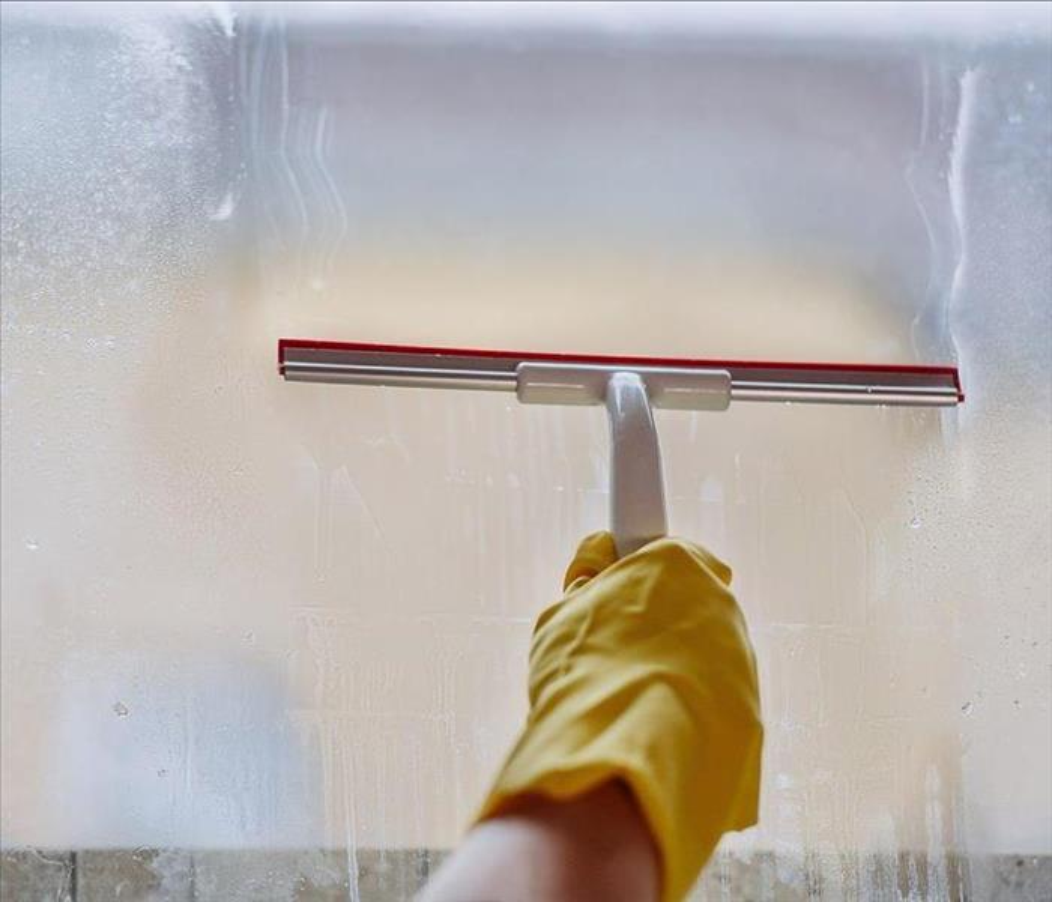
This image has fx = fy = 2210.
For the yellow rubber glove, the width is 8.8 cm.
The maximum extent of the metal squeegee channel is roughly 31.5 cm.
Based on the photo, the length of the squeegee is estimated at 31.6 cm.
